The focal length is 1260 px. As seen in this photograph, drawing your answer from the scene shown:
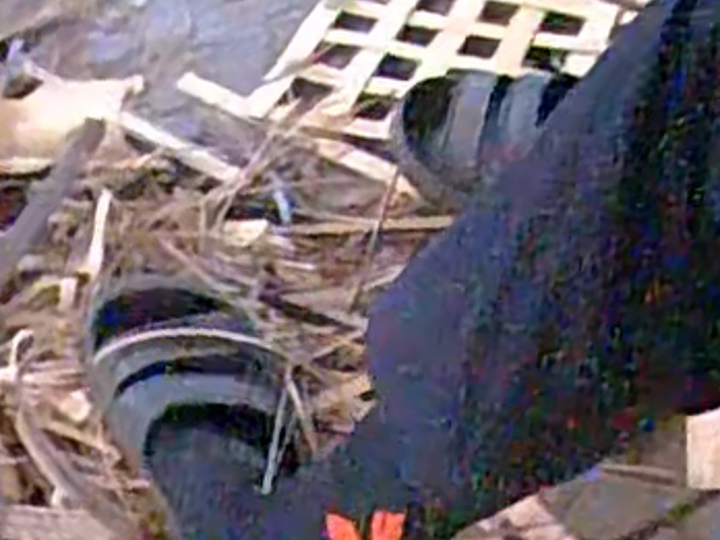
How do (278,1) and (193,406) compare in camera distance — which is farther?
(278,1)

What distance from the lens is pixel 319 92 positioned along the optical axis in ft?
3.22

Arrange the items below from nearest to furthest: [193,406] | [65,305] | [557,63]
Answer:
[193,406], [65,305], [557,63]

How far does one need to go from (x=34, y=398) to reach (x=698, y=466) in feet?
1.29

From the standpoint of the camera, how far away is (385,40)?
1.03m

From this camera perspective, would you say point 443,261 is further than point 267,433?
Yes

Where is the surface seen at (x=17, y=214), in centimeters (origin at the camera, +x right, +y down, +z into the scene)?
(-24.2, -3.9, 87.5)

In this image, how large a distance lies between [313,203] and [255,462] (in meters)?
0.25

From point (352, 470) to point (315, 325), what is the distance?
0.363 ft

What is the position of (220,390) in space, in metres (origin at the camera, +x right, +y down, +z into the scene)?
(-0.081, 0.070, 0.732)

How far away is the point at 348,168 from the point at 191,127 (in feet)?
0.43

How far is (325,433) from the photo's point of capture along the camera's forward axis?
2.445ft

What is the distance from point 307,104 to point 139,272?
0.22 metres

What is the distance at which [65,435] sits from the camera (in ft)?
2.50

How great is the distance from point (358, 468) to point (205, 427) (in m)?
0.09

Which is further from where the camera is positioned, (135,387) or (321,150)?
(321,150)

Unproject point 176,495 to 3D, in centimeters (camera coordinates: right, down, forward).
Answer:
(-10.4, 12.8, 71.7)

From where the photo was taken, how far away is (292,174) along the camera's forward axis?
93.1cm

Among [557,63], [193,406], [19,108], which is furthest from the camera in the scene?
[557,63]

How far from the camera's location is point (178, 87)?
1.00 meters

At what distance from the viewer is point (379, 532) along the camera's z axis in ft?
1.92

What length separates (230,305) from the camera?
800 millimetres

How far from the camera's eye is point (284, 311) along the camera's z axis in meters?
0.81
